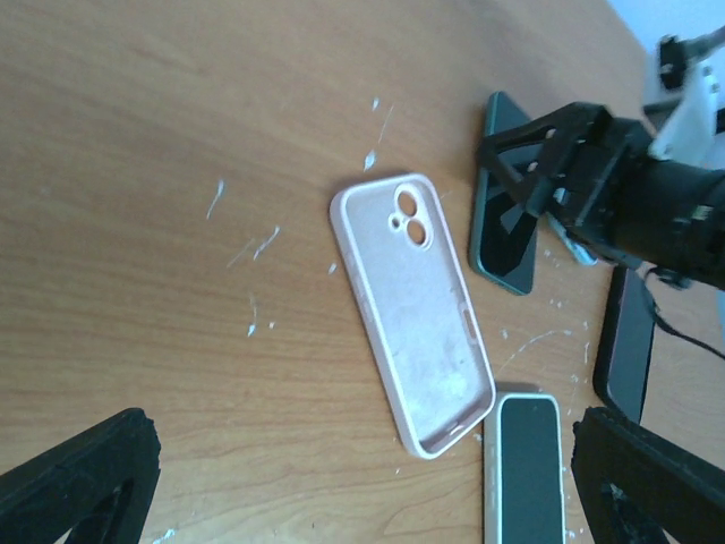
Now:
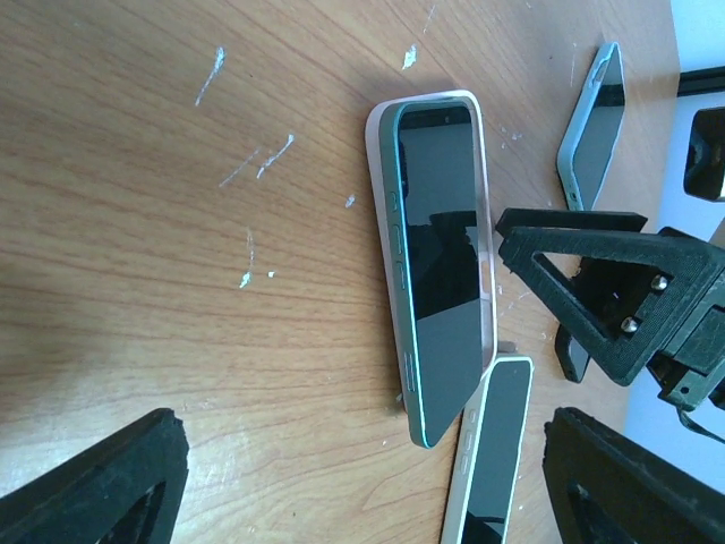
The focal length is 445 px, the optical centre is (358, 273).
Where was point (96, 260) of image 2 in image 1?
[148, 318]
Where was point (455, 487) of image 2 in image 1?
[488, 524]
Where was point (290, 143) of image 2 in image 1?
[277, 233]
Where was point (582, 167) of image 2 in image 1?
hidden
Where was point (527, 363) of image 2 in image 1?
[548, 401]
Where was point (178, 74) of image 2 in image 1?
[194, 201]
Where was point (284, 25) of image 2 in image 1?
[264, 159]
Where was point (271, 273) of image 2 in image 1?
[271, 324]
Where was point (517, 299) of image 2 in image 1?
[528, 343]
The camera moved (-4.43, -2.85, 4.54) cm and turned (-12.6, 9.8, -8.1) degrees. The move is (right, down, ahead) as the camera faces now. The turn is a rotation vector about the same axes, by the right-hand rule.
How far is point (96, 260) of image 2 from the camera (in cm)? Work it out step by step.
In image 1: (148, 318)
Lens distortion: small
With the camera's turn undone = (148, 318) rotated by (12.6, -9.8, 8.1) degrees = (45, 180)
Disparity in y = 180 − 260 = -80 px
Pixels from centre = 180 − 273 = -93 px
Depth = (focal length × move down − pixels from centre × move ahead) ÷ disparity = (445 × (-2.85) − (-93) × 4.54) ÷ (-80) = (-1268.25 − (-422.22)) ÷ (-80) = -846.03 ÷ (-80) = 10.6 cm
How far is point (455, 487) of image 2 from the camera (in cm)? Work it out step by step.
In image 1: (488, 524)
Lens distortion: small
With the camera's turn undone = (488, 524) rotated by (12.6, -9.8, 8.1) degrees = (375, 411)
Disparity in x = 375 − 455 = -80 px
Pixels from centre = 375 − 358 = 17 px
Depth = (focal length × move right − pixels from centre × move ahead) ÷ disparity = (445 × (-4.43) − 17 × 4.54) ÷ (-80) = (-1971.35 − 77.18) ÷ (-80) = -2048.53 ÷ (-80) = 25.6 cm
